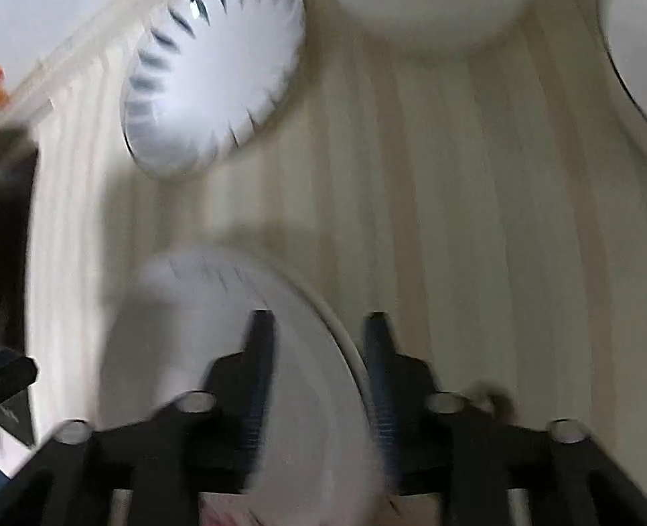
The distance from the camera to the surface at (x=230, y=95) is 272 millimeters.
The surface at (x=157, y=55) and the surface at (x=104, y=355) differ in depth, and the closer of them is the surface at (x=104, y=355).
Comparing the surface at (x=45, y=188) and the surface at (x=475, y=366), the smaller distance from the camera belongs to the surface at (x=475, y=366).
The surface at (x=140, y=84) appears at a camera distance of 297 millimeters.
The estimated distance from the surface at (x=104, y=355) to the surface at (x=145, y=195) is 134 millimeters.
